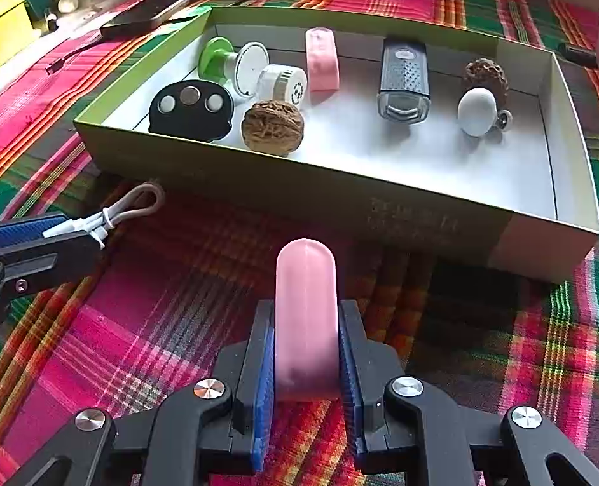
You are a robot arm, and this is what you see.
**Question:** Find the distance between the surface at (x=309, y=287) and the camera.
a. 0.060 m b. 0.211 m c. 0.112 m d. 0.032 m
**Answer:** c.

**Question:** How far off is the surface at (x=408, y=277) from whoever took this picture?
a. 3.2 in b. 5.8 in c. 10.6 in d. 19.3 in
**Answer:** b.

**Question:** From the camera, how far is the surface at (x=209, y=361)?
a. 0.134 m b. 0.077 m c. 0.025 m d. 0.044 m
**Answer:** a.

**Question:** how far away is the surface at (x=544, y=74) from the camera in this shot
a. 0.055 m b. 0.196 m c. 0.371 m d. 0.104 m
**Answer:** b.

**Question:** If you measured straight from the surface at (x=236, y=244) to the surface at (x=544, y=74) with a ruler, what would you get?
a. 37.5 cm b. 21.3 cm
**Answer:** b.

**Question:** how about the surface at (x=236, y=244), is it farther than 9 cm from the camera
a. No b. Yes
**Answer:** b.

